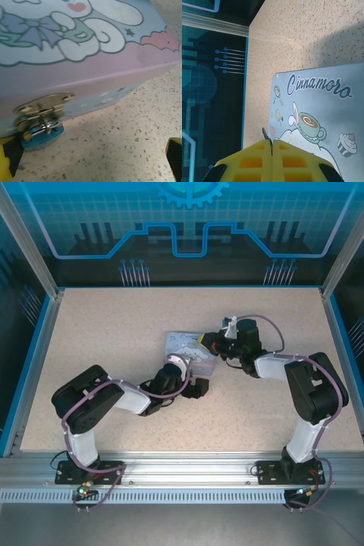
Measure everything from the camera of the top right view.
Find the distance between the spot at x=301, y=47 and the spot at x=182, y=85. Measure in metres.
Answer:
0.571 m or so.
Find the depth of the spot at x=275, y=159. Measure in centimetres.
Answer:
It's 6.6 cm away.
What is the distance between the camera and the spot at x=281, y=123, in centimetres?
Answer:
That's 16.2 cm.
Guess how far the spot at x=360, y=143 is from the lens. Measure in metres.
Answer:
That's 0.084 m.
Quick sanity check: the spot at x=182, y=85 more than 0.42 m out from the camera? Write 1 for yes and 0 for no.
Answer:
1
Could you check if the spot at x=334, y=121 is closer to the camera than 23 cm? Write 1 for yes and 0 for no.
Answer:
1
